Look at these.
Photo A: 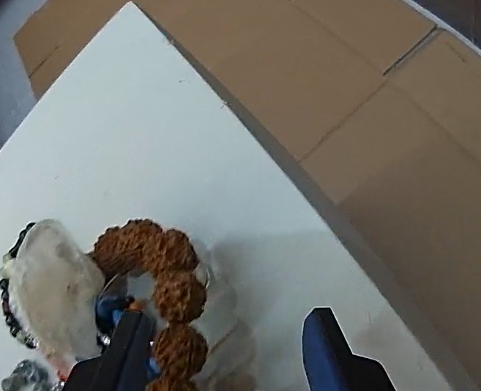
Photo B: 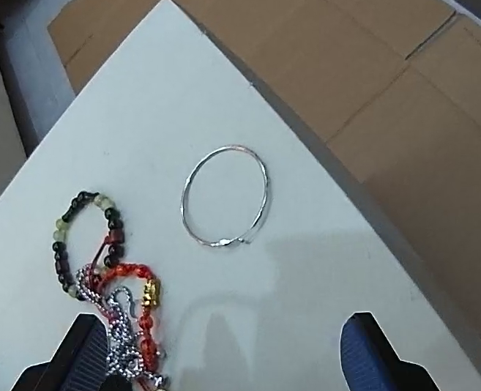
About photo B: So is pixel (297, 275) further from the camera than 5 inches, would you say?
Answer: Yep
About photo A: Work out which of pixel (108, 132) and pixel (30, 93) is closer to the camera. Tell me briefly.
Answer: Going with pixel (108, 132).
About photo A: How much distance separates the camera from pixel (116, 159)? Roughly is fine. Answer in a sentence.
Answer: Its depth is about 9 inches.
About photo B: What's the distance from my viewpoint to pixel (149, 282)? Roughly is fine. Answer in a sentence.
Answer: I'd say 9 inches.
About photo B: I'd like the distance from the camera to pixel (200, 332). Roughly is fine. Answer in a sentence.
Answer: The camera is 8 inches from pixel (200, 332).
